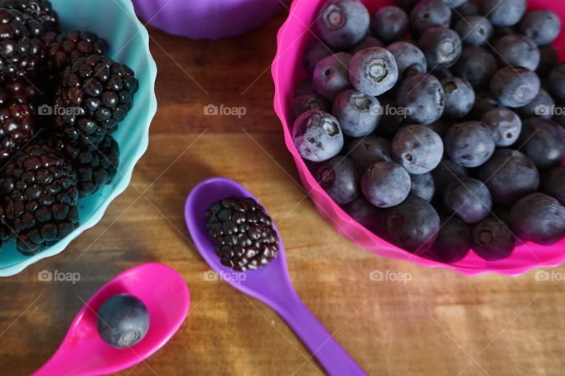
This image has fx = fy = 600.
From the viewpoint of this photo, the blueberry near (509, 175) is 16.6 cm away.
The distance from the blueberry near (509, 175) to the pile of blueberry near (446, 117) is 2.4 cm.
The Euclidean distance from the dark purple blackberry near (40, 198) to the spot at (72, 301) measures 4.2 cm.
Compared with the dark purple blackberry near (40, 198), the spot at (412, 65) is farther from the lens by 2.5 cm.
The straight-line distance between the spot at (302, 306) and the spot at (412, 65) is 7.7 cm.
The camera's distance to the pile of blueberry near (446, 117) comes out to 17.7 cm.
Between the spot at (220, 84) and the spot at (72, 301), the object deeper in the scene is the spot at (220, 84).
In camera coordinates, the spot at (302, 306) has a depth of 17.6 cm.
